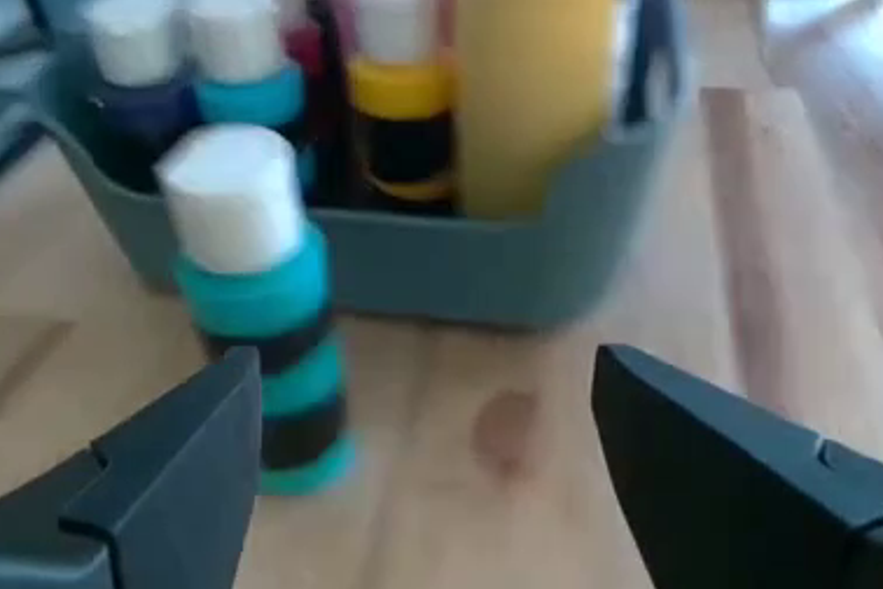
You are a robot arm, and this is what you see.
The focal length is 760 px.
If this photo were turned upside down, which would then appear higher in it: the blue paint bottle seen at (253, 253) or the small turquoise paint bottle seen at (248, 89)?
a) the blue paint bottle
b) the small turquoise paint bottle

a) the blue paint bottle

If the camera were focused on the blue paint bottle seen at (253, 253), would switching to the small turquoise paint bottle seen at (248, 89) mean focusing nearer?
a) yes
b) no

b) no

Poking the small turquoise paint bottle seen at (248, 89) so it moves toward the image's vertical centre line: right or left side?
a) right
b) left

b) left

